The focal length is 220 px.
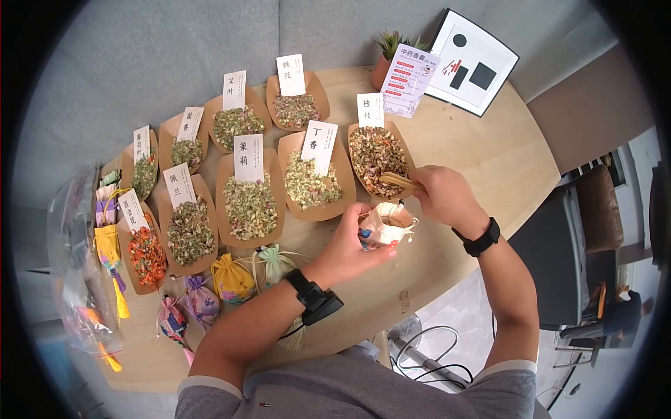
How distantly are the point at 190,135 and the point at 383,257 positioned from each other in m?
0.44

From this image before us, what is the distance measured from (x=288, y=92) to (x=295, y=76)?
42 millimetres

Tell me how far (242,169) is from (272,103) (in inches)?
6.32

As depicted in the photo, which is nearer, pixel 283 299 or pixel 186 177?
pixel 283 299

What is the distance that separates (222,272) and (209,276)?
39 mm

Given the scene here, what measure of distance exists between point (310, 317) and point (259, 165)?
10.75 inches

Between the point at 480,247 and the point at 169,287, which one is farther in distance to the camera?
the point at 169,287

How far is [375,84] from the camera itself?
45.5cm

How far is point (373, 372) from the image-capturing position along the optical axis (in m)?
0.26

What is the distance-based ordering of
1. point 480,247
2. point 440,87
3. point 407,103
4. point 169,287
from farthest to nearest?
point 440,87 → point 407,103 → point 169,287 → point 480,247

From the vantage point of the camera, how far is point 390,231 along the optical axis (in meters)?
0.30

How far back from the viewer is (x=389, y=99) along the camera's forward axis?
42.5 centimetres

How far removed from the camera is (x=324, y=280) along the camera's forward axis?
0.30 meters

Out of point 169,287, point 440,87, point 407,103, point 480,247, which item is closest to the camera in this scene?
point 480,247

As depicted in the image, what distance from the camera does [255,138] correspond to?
0.34 metres

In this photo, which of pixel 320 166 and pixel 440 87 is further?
pixel 440 87

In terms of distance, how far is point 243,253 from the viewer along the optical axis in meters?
0.34

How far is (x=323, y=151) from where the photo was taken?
384 millimetres

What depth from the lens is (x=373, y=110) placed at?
1.282 ft

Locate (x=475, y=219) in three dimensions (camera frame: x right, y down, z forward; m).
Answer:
(0.191, 0.005, 0.261)

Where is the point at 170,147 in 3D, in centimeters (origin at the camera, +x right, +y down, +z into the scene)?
(-36.9, -15.0, 34.3)

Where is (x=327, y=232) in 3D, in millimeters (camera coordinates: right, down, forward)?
(-21, 28, 375)

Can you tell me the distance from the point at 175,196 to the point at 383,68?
521mm
